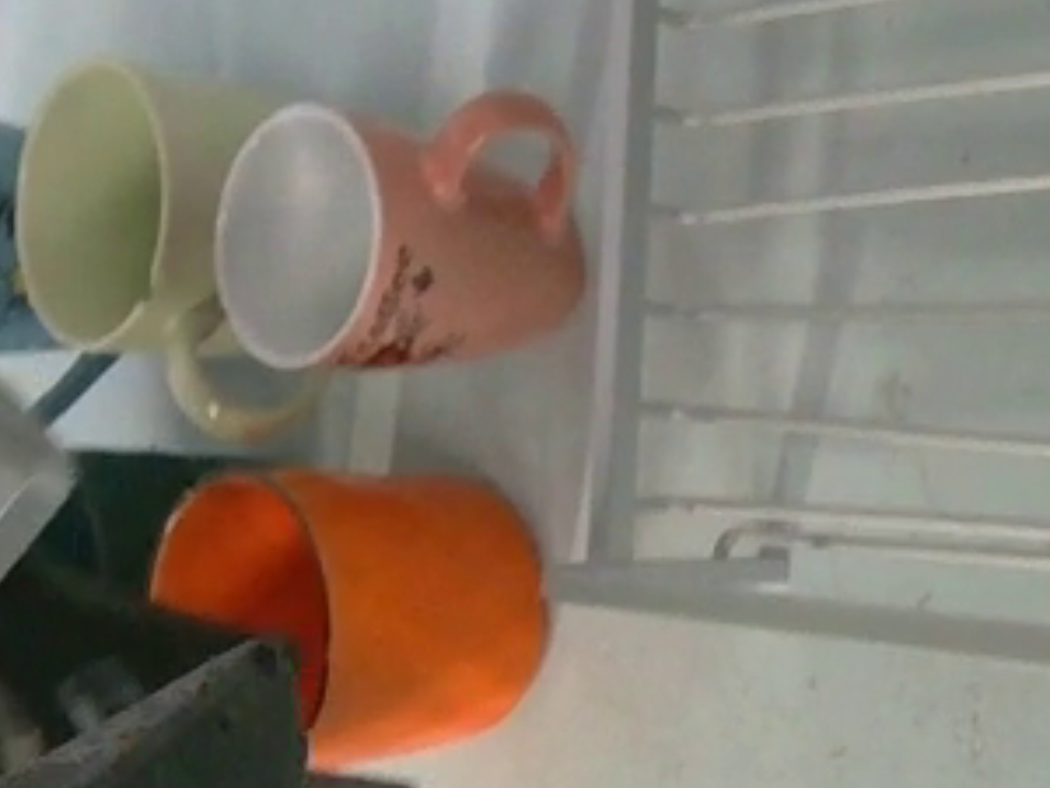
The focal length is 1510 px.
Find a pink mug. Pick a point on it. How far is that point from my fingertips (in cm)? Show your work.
Where the fingertips would meet: pixel (731, 676), depth ≈ 14.9 cm
Pink mug: pixel (400, 257), depth ≈ 38.2 cm
Ahead = object depth − fingertip depth = 38.2 − 14.9 = 23.3 cm
Right of the fingertips ≈ -8.6 cm
Down from the fingertips ≈ -7.9 cm
Distance = √(ahead² + right² + down²) = √(23.3² + (-8.6)² + (-7.9)²) = 26.1 cm
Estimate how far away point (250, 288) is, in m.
0.41
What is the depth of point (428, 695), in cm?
43.2
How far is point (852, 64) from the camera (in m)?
0.39
